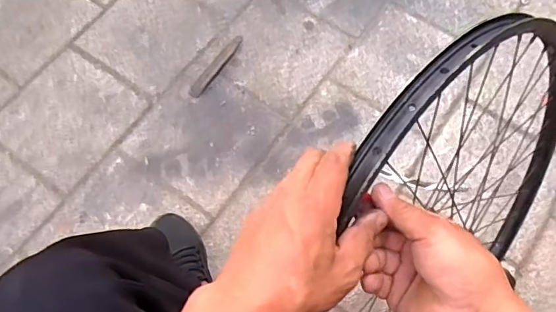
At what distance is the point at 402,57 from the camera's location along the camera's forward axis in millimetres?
1005

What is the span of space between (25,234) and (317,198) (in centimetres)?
70.2

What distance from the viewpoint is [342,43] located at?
1.019m

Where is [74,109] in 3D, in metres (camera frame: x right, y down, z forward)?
(-0.400, -0.091, 0.940)

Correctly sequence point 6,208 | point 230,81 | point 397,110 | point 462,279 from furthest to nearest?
point 230,81 → point 6,208 → point 397,110 → point 462,279

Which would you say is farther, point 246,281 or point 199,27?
point 199,27

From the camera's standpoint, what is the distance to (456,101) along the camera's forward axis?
0.958m

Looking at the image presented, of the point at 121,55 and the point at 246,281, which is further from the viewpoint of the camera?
the point at 121,55

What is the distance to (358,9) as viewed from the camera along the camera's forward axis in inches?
41.50

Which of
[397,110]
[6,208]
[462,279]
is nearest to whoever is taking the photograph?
[462,279]

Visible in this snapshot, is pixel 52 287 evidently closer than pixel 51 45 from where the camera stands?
Yes

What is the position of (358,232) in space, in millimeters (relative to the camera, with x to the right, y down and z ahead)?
(63, 60, 372)

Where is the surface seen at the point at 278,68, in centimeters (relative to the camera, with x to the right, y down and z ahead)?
(0.1, -18.4, 99.7)

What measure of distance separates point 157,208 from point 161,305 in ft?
1.604

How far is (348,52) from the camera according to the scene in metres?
1.011

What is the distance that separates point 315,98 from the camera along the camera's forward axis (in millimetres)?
970

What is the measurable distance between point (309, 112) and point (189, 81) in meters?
0.253

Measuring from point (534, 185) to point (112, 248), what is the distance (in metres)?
0.637

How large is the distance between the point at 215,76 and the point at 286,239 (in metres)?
0.698

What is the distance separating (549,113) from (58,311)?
66.9 centimetres

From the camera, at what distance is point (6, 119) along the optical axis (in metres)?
0.933

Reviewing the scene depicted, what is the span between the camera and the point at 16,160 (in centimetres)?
89.7

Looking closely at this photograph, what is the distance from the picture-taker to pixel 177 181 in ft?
2.911
